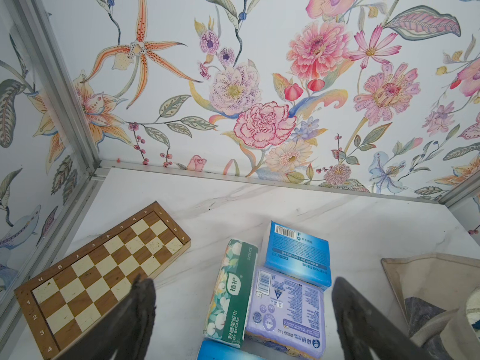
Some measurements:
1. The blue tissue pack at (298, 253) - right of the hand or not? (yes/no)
yes
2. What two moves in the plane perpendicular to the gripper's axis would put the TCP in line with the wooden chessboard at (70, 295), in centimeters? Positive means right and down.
(-26.8, 20.7)
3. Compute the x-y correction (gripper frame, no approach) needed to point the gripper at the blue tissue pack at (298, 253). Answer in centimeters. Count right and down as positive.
(10.7, 22.1)
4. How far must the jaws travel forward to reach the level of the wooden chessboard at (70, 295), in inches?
5.4
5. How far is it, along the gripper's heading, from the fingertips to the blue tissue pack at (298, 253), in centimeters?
23.0
